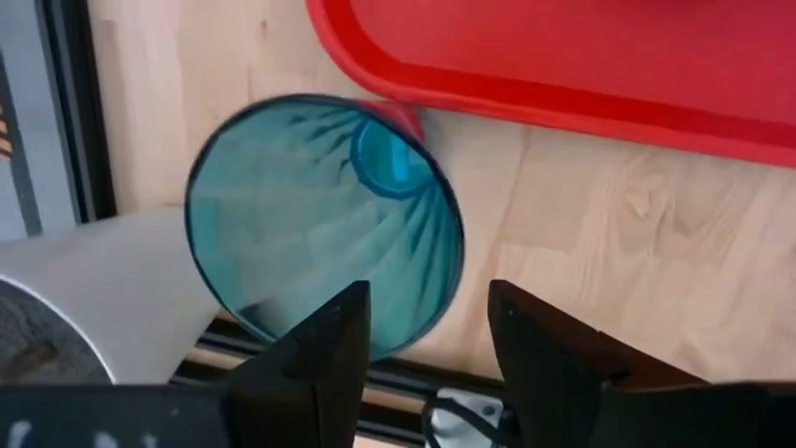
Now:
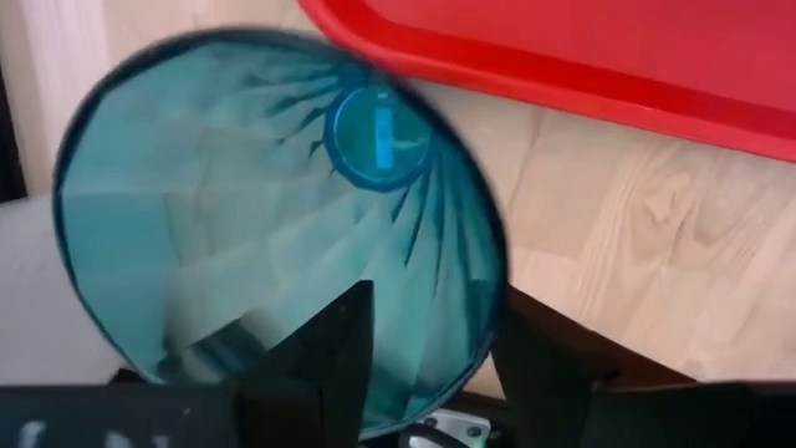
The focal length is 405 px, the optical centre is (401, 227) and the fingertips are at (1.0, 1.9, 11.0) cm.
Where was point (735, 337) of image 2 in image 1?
[724, 320]
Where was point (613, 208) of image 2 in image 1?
[599, 206]
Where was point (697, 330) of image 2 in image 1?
[686, 314]
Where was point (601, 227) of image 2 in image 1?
[589, 223]
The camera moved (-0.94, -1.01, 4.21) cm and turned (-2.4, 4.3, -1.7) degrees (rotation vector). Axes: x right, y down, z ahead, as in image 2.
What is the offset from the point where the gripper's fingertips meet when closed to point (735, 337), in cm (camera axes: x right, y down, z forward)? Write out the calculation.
Same point in image 1: (724, 320)
Lens distortion: small
Without the rotation = (724, 320) rotated by (2.4, -4.3, 1.7) degrees = (672, 306)
Parallax in x = 672 - 735 = -63 px
Pixels from centre = 672 - 401 = 271 px
Depth = (focal length * move right - pixels from centre * move ahead) / parallax = (405 * (-0.94) - 271 * 4.21) / (-63) = (-380.7 - 1140.91) / (-63) = -1521.61 / (-63) = 24.2 cm
Right of the camera: about 20.3 cm
Down from the camera: about 6.6 cm
Offset = (right, down, depth) - fingertips = (20.3, 6.6, 24.2) - (1.0, 1.9, 11.0) = (19.3, 4.7, 13.2) cm
If I closed now, would that point be between the fingertips? no
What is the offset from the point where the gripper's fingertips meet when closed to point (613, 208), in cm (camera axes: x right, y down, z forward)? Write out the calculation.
Same point in image 1: (599, 206)
Lens distortion: small
Without the rotation = (599, 206) rotated by (2.4, -4.3, 1.7) degrees = (564, 195)
Parallax in x = 564 - 613 = -49 px
Pixels from centre = 564 - 401 = 163 px
Depth = (focal length * move right - pixels from centre * move ahead) / parallax = (405 * (-0.94) - 163 * 4.21) / (-49) = (-380.7 - 686.23) / (-49) = -1066.93 / (-49) = 21.8 cm
Right of the camera = (x - centre x) * depth / focal length = (613 - 401) * 21.8 / 405 = 11.4 cm
Down from the camera = (y - centre y) * depth / focal length = (208 - 227) * 21.8 / 405 = -1.0 cm
Offset = (right, down, depth) - fingertips = (11.4, -1.0, 21.8) - (1.0, 1.9, 11.0) = (10.4, -2.9, 10.8) cm
If I closed now, would that point be between the fingertips? no
